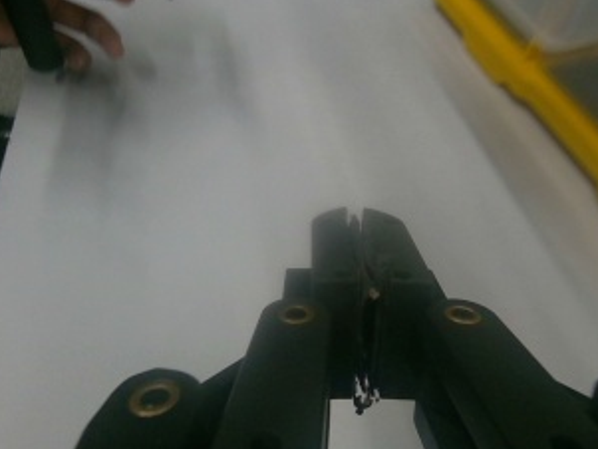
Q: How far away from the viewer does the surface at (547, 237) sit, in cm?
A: 23.0 centimetres.
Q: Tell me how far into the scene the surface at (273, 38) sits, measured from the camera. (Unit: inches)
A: 14.1 inches.
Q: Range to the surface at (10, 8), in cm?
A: 27.2 centimetres.
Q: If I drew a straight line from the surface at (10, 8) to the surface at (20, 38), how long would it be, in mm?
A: 19 millimetres.
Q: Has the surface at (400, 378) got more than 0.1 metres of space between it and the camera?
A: No.
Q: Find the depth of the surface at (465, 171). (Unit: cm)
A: 26.1 centimetres.
